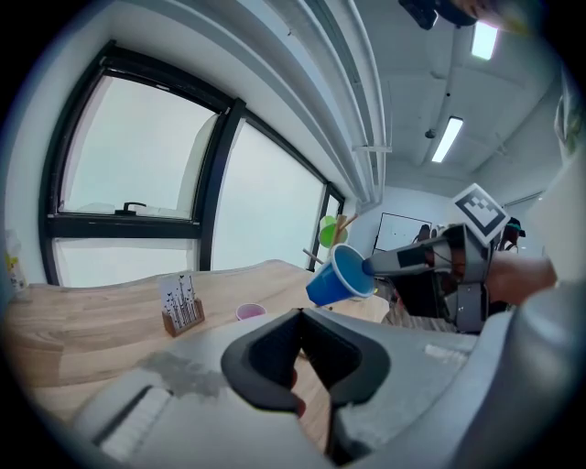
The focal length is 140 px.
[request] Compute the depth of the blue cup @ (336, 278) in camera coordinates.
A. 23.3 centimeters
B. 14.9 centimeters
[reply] B. 14.9 centimeters
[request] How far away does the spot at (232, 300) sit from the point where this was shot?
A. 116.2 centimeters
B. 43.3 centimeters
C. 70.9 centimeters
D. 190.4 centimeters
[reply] B. 43.3 centimeters
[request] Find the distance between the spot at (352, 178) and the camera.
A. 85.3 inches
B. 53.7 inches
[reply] A. 85.3 inches
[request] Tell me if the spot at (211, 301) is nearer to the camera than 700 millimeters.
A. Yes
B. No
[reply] A. Yes
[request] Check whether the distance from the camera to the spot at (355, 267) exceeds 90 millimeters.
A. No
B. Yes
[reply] B. Yes
